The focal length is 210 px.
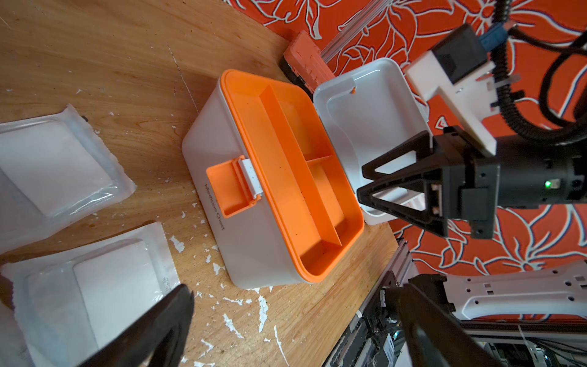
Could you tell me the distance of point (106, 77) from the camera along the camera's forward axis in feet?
0.802

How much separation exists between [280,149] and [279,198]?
65 millimetres

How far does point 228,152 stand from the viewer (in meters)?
0.208

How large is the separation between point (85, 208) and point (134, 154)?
0.230ft

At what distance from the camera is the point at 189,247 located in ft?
0.789

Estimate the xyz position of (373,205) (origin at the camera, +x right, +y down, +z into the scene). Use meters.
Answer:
(0.079, 0.027, 0.213)

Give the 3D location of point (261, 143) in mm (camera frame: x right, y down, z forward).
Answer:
(-41, -37, 238)

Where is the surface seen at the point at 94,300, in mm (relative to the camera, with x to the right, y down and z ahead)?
(-172, 97, 174)

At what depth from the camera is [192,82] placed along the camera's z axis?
1.088 ft

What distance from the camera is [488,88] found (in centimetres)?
15.6

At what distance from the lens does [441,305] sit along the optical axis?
0.394 meters

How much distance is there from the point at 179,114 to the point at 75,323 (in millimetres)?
233

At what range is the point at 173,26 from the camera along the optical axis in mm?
345

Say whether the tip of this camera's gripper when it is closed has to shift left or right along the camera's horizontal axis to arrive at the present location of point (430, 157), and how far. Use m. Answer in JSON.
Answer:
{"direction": "right", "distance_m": 0.115}

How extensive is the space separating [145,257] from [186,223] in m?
0.052

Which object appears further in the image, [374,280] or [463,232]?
[463,232]

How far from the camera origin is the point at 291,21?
64.3 centimetres

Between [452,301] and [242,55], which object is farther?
[242,55]

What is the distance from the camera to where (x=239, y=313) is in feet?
0.830

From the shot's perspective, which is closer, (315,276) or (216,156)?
(315,276)

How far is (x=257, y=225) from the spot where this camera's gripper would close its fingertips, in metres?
0.109

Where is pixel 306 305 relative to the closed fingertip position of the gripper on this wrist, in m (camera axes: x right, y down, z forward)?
(0.015, 0.141, 0.233)

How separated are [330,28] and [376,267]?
74.7cm

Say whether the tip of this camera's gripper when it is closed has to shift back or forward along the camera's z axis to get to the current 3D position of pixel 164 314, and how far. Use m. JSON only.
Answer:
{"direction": "back", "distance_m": 0.020}

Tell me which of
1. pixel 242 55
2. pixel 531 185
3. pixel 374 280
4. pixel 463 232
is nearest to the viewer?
pixel 531 185

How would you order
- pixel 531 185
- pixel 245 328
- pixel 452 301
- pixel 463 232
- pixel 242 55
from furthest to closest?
pixel 463 232 > pixel 242 55 > pixel 452 301 > pixel 245 328 > pixel 531 185

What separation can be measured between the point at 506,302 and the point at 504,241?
1.065ft
